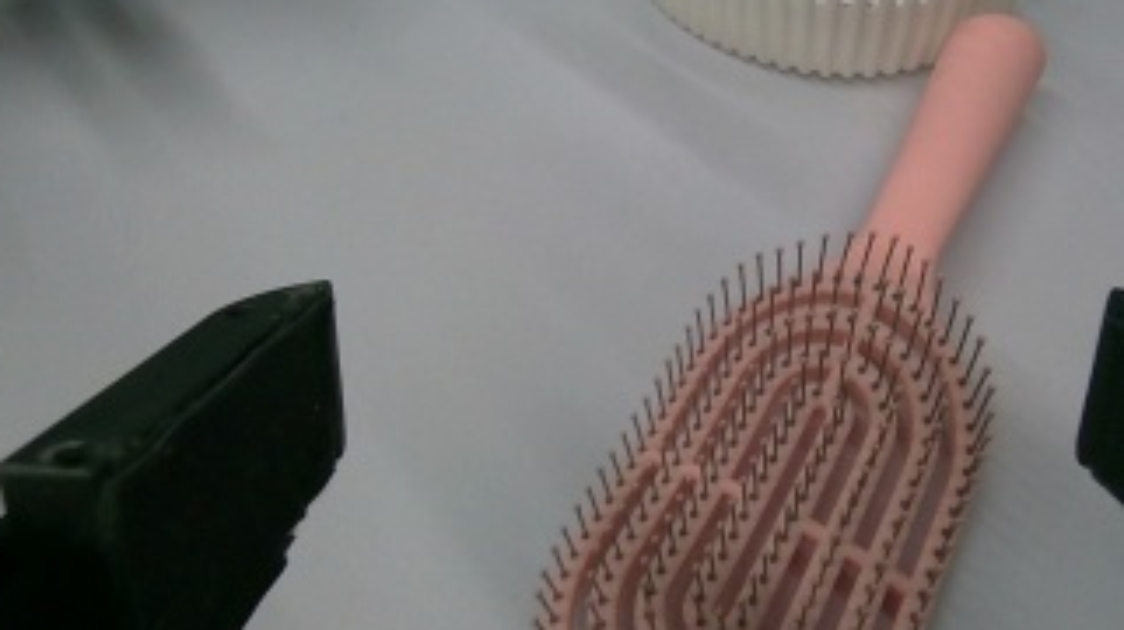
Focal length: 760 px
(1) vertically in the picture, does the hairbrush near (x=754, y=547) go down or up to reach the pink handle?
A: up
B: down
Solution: A
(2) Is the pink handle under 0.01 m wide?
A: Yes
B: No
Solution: B
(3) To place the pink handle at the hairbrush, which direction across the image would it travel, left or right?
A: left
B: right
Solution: A
